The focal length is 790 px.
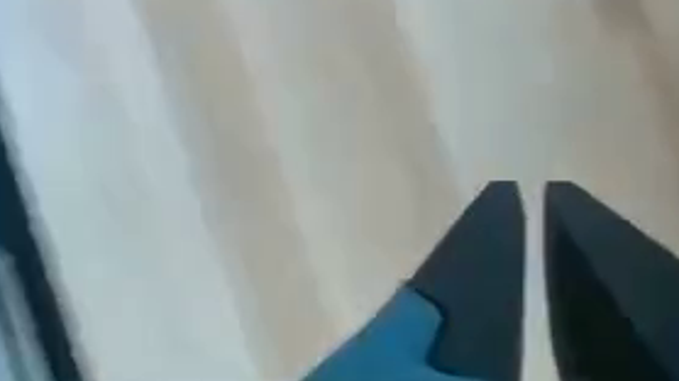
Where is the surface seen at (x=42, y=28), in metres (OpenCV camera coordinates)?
(-0.083, -0.047, 0.236)

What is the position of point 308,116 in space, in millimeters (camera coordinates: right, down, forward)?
(-6, -17, 180)

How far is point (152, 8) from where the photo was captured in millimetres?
205

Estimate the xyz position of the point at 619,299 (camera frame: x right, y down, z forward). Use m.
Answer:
(0.026, 0.010, 0.072)

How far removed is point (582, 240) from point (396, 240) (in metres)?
0.091

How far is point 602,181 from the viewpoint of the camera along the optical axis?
14.0 centimetres

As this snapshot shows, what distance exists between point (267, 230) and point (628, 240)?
0.125 m

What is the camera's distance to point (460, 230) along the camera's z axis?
0.088 metres

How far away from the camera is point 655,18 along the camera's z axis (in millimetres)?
124

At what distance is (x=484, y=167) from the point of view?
155 millimetres

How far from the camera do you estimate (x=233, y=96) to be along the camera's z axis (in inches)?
7.66

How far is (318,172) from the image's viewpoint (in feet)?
0.600

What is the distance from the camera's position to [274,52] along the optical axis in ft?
0.598

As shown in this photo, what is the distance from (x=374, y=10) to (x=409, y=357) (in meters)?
0.110

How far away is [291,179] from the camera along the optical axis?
18.9 cm

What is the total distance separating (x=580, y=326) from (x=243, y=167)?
0.124 metres

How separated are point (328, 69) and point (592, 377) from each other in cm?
10.6

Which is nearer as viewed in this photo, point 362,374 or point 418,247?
point 362,374

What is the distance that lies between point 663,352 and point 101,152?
195 millimetres
